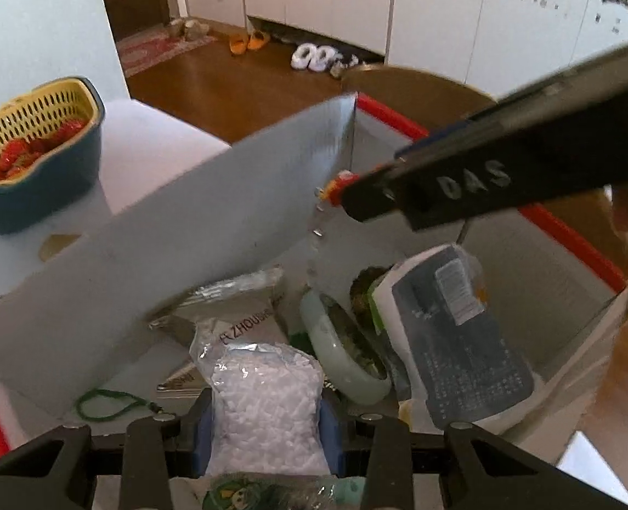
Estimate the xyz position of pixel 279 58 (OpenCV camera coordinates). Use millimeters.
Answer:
(-163, -1100, 2119)

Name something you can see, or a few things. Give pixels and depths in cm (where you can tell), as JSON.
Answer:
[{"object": "green cord", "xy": [106, 406]}, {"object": "grey-labelled pouch", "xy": [452, 340], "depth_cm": 20.5}, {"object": "pale green bangle", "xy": [342, 351]}, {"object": "red-edged cardboard box", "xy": [216, 220], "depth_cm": 24.4}]

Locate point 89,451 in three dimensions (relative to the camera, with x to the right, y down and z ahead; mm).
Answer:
(-51, 44, 77)

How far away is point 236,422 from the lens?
0.124 m

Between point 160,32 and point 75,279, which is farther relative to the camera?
point 160,32

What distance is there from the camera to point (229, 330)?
9.30 inches

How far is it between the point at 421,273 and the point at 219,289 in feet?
0.412

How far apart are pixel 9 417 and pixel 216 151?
0.306 meters

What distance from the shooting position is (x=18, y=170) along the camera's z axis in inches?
11.80

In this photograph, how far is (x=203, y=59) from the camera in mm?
2167

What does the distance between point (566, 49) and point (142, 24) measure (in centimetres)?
254.8

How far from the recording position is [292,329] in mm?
246

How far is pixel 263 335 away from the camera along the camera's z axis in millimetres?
237

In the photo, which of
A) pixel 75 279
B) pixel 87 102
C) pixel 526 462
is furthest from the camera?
pixel 87 102

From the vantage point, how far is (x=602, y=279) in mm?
185

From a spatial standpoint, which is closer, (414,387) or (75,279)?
(75,279)

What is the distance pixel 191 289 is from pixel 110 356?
68 mm

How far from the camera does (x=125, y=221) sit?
192 mm
